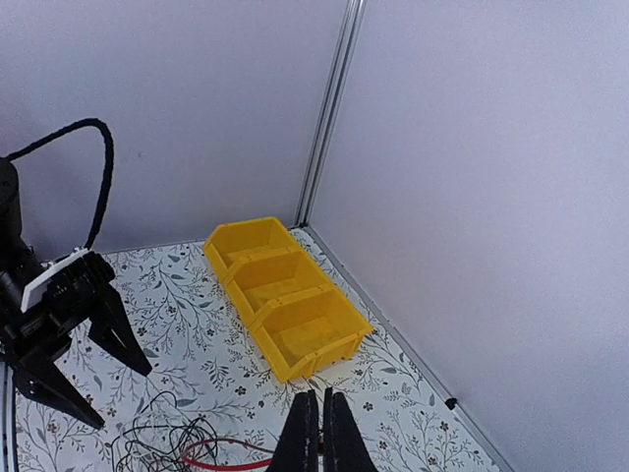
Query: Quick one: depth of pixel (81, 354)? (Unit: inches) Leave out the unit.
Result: 17.5
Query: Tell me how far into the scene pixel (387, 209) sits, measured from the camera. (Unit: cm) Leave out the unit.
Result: 67.8
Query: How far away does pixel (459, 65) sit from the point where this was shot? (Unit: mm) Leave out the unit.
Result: 478
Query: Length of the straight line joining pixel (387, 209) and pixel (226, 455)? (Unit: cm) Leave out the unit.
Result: 53.7
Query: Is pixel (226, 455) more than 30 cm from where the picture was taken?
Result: Yep.
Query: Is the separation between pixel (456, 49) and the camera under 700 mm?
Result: Yep.
